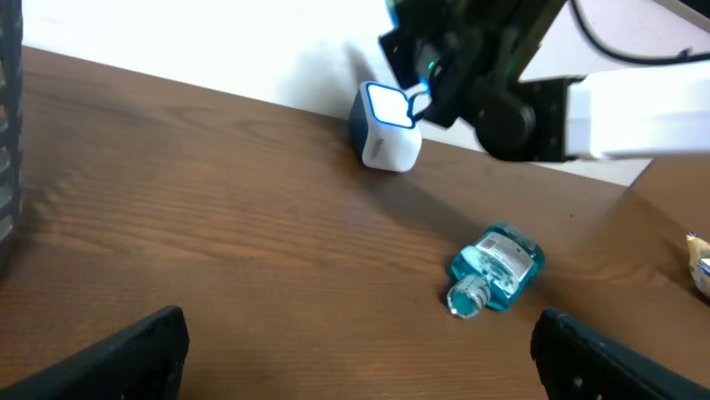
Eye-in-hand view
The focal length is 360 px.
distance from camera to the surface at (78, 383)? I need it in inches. 2.4 in
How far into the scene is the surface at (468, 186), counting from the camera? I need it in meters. 0.589 m
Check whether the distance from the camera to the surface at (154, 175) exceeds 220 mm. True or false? true
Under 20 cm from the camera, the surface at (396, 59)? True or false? false
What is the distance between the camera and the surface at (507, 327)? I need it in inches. 14.2 in
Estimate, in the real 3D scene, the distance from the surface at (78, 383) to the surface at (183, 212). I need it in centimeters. 28.3 cm
